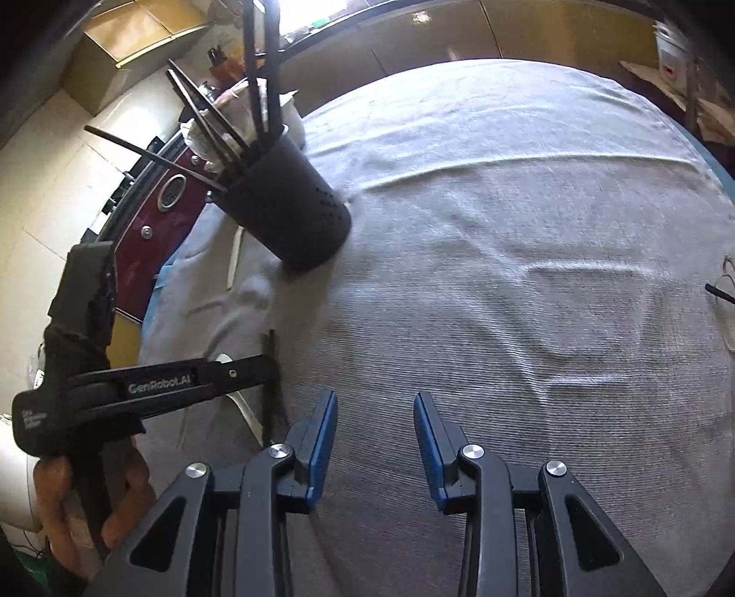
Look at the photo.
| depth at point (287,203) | 176 mm. |
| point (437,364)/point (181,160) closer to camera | Point (437,364). |
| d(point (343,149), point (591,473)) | 391 mm. |
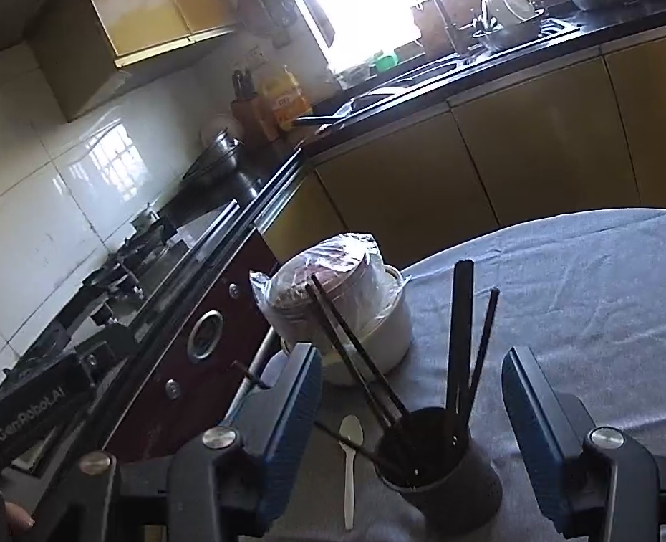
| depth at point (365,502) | 415 mm. |
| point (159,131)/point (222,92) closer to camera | Point (159,131). |
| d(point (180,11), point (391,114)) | 846 mm. |
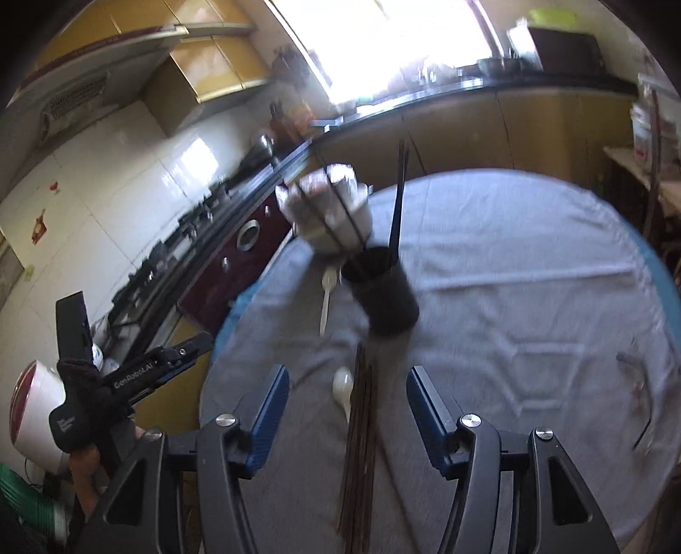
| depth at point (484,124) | 782 mm. |
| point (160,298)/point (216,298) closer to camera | Point (160,298). |
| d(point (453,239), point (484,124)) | 809 mm. |
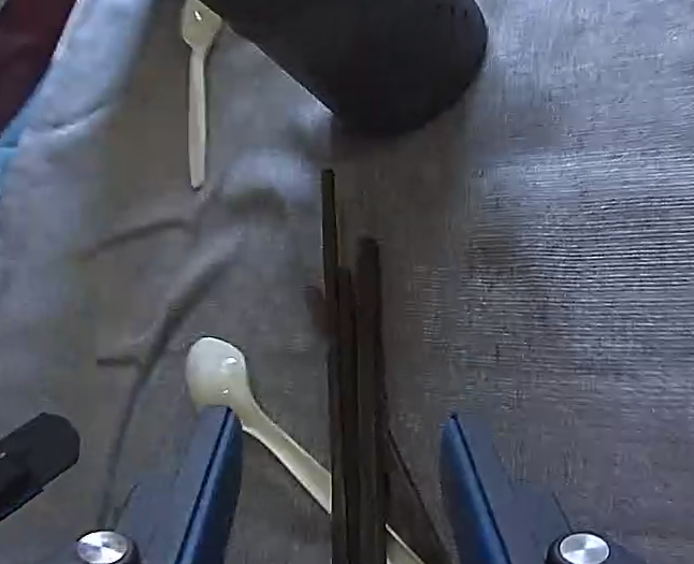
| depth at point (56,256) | 392 mm. |
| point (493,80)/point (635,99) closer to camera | Point (635,99). |
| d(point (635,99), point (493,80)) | 57 mm. |
